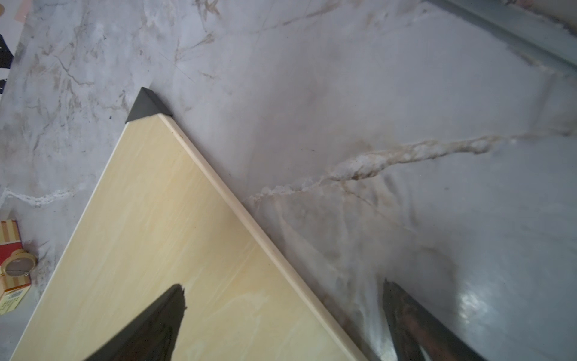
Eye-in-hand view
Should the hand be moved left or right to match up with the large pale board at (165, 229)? Left
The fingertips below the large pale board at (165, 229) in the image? Yes
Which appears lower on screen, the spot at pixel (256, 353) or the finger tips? The spot at pixel (256, 353)
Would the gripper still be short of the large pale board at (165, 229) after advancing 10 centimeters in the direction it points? No
